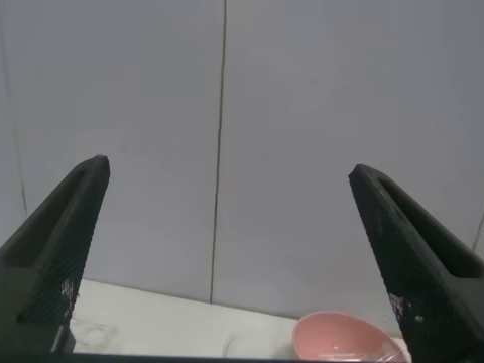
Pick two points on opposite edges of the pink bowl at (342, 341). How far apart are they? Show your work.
Real size: about 13.8 cm
Edge pixels: (292, 335), (389, 337)
Size in pixels = sqrt((389 - 292)^2 + (337 - 335)^2) = 97 px
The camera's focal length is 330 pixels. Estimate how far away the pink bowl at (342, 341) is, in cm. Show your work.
Depth = focal length * real size / size in pixels = 330 * 13.8 / 97 = 46.9 cm
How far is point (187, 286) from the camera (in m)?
0.639
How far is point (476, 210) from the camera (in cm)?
47.8
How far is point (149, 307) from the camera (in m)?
0.624
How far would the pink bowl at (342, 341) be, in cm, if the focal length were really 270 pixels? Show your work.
Depth = focal length * real size / size in pixels = 270 * 13.8 / 97 = 38.4 cm
